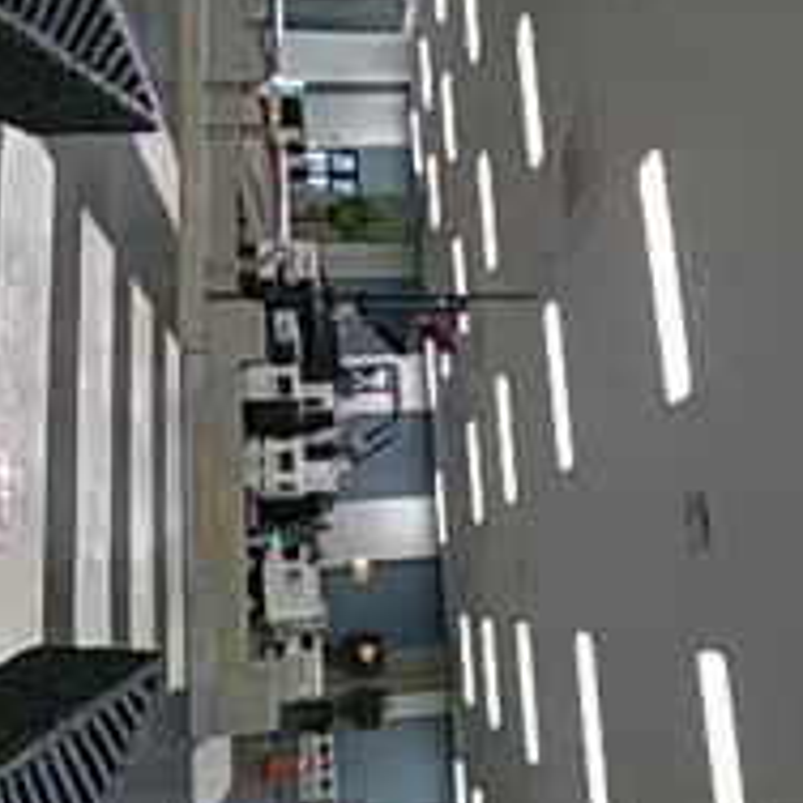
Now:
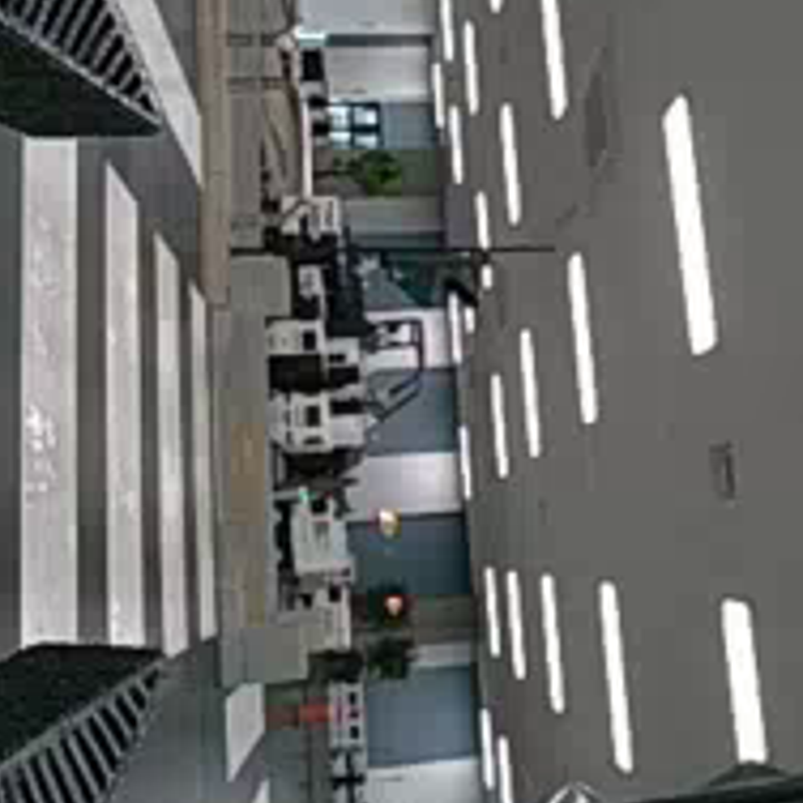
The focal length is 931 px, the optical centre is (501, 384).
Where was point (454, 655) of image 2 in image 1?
[428, 705]
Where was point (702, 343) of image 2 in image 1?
[678, 393]
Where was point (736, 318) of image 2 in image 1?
[713, 369]
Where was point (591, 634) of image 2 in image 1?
[567, 684]
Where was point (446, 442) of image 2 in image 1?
[421, 488]
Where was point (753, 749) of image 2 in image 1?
[731, 801]
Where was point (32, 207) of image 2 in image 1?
[6, 254]
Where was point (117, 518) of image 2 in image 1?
[85, 569]
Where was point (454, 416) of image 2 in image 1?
[430, 462]
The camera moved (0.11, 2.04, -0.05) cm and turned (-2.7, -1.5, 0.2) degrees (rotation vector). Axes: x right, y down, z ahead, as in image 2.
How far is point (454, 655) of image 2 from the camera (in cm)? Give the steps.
Same point in image 1: (428, 705)
Lens distortion: small
Without the rotation = (428, 705) rotated by (2.7, 1.5, -0.2) degrees = (454, 656)
Shift in y = 656 - 655 = 1 px, too small to triangulate
Depth ≈ 1315.5 cm
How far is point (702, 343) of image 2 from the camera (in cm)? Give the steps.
Same point in image 1: (678, 393)
Lens distortion: small
Without the rotation = (678, 393) rotated by (2.7, 1.5, -0.2) degrees = (703, 348)
Shift in y = 348 - 343 = 5 px, too small to triangulate
Depth ≈ 445.0 cm
